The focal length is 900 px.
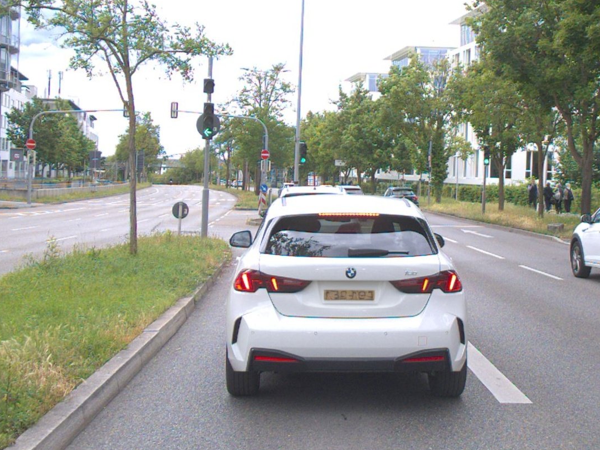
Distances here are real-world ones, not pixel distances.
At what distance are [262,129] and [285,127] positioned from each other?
1969 millimetres

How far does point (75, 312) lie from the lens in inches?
366

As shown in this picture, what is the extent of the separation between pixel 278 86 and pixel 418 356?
7282 cm

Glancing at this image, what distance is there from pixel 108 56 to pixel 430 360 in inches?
435

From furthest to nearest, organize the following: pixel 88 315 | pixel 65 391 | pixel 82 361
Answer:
pixel 88 315, pixel 82 361, pixel 65 391

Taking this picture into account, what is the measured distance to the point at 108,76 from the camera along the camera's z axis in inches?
614

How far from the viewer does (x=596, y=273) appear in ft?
51.2

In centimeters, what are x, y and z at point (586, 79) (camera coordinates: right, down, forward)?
(1053, -510, 3247)

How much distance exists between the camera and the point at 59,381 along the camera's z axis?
616 centimetres

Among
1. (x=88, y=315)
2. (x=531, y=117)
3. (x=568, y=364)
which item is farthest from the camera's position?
(x=531, y=117)

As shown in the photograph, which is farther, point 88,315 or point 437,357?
point 88,315

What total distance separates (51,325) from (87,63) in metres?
9.07

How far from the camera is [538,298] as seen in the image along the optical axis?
1292 cm

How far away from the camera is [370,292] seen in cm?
622

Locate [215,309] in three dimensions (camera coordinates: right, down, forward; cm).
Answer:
(-108, 104, 1164)

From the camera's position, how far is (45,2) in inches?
602

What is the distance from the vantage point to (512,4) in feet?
101

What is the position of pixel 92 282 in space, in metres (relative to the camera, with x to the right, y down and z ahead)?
(-2.81, 0.74, 12.36)

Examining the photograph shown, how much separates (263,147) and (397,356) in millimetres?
52492

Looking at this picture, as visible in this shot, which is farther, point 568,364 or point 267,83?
point 267,83

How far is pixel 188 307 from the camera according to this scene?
10.8 metres

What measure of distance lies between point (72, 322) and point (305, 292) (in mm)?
3487

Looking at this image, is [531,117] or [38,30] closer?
[38,30]
